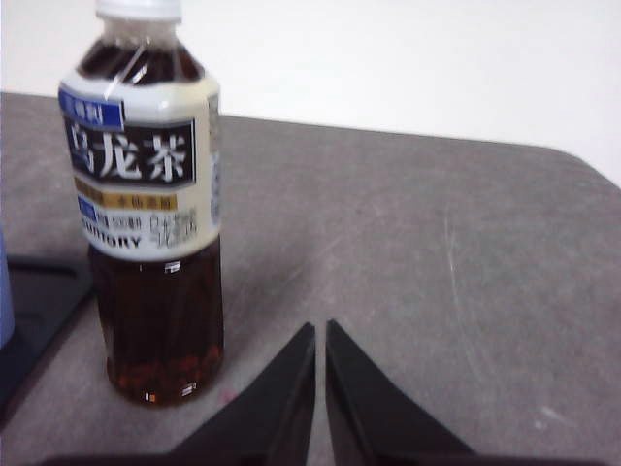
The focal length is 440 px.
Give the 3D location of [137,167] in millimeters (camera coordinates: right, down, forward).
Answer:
(-69, -24, 166)

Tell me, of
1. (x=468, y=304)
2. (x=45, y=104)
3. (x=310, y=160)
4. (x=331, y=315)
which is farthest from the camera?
(x=45, y=104)

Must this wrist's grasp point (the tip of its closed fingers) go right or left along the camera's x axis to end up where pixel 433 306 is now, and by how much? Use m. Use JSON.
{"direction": "right", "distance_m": 0.087}

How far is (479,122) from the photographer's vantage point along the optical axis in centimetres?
68.5

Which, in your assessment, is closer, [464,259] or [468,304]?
[468,304]

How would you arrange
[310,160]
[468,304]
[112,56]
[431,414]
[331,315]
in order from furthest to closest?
[310,160] → [468,304] → [331,315] → [431,414] → [112,56]

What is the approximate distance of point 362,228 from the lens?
1.400 ft

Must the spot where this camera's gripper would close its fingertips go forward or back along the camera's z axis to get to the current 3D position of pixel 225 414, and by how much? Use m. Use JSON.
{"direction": "back", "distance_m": 0.046}

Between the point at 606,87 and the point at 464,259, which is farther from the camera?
the point at 606,87

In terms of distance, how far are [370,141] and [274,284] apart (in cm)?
38.4

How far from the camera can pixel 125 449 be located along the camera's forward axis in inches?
8.53

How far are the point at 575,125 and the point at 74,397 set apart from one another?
0.74 metres

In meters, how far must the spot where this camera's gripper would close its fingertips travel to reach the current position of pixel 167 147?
0.10

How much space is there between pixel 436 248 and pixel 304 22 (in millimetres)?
392

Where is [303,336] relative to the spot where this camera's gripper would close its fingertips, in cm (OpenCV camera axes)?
(-0.5, -0.3, -1.2)

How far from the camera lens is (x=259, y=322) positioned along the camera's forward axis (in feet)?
0.99

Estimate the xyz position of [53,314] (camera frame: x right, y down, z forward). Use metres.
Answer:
(-0.169, 0.053, 0.281)

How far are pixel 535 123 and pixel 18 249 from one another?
2.255 feet

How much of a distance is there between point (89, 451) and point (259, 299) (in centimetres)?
14.0

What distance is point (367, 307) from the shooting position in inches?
12.87

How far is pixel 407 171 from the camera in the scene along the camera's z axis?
570 mm

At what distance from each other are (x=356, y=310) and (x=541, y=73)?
1.721 ft

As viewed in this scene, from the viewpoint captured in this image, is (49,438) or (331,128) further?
(331,128)

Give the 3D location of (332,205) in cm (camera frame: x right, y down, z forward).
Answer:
(1.5, -2.8, 46.3)

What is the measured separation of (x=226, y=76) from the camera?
25.84 inches

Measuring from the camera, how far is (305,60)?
2.106 feet

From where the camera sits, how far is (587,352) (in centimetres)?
31.1
